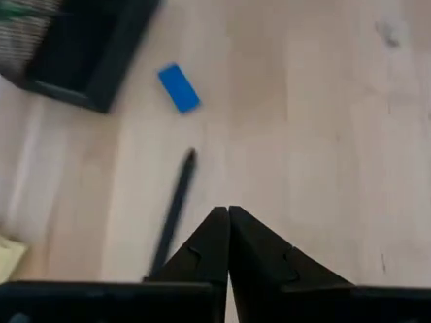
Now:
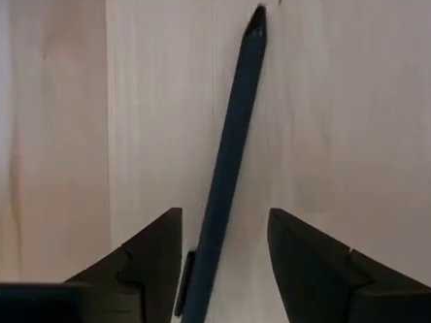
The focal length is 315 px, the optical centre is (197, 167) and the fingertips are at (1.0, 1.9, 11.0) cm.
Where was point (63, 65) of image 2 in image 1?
[91, 169]
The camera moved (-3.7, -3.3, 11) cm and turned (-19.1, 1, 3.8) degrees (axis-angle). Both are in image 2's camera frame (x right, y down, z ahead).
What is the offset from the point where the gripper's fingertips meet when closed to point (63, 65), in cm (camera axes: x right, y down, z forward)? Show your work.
Same point in image 1: (91, 169)
Lens distortion: small, but the shift is too small to rely on once the turn is undone
Estimated depth ~ 14.2 cm
Right of the camera = (x - centre x) * depth / focal length = (63 - 197) * 14.2 / 315 = -6.0 cm
Down from the camera = (y - centre y) * depth / focal length = (65 - 167) * 14.2 / 315 = -4.6 cm
From the fingertips = (right, down, depth) - fingertips = (-6.0, -4.6, 14.2) - (1.0, 1.9, 11.0) = (-7.0, -6.5, 3.2) cm
Between the fingers? no
